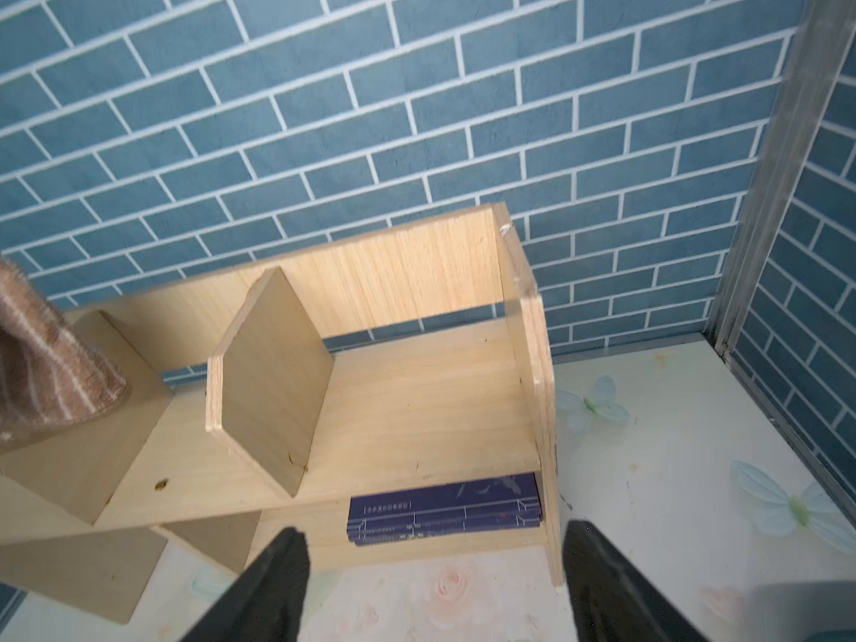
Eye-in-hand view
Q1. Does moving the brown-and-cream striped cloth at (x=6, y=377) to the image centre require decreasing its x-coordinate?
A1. No

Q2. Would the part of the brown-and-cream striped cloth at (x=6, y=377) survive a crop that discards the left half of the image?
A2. No

